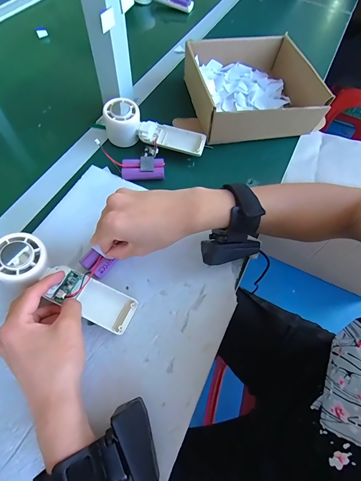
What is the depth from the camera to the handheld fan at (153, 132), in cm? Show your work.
Edge pixels: (102, 109), (200, 156)
Actual size across the line of sight ≈ 17.8 cm
Size in the image = √((200 - 102)² + (156 - 109)²) = 109 px
Focal length ≈ 270 px
Depth = focal length · actual size / size in the image = 270 · 17.8 / 109 = 44.1 cm
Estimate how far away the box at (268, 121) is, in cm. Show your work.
Edge pixels: (187, 88), (329, 89)
Actual size across the line of sight ≈ 26.6 cm
Size in the image = √((329 - 187)² + (89 - 88)²) = 142 px
Depth = focal length · actual size / size in the image = 270 · 26.6 / 142 = 50.6 cm
